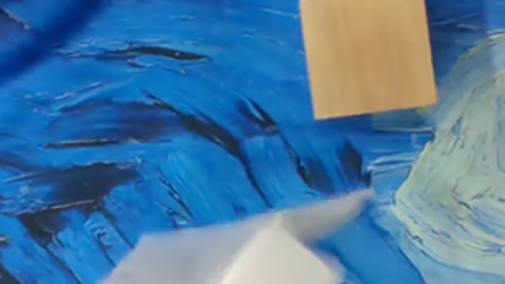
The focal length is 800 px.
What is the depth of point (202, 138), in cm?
45.0
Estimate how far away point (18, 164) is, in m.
0.464
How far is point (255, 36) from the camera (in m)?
0.440
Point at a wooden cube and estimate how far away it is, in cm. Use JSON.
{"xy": [368, 48], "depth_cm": 38.2}
